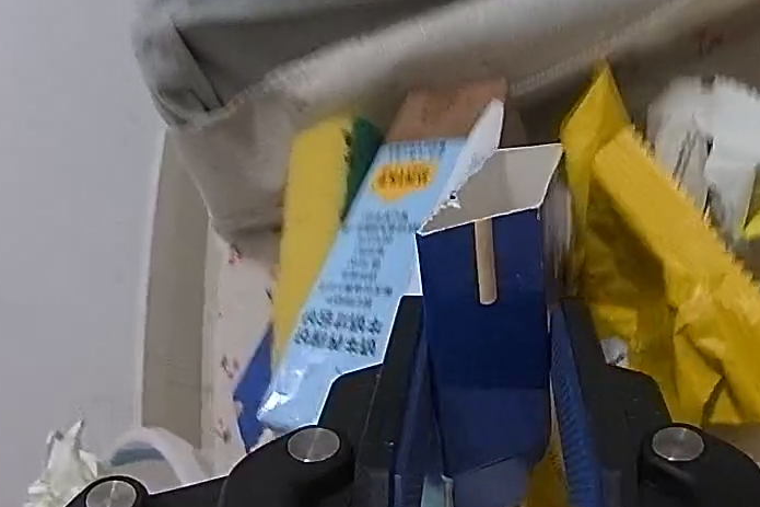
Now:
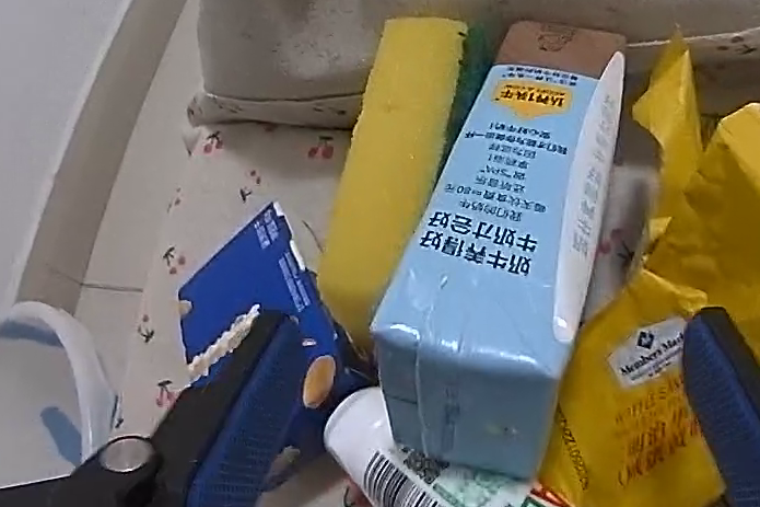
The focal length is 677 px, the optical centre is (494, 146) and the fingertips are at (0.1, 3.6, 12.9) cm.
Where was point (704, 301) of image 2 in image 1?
[633, 322]
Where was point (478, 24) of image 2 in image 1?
[369, 114]
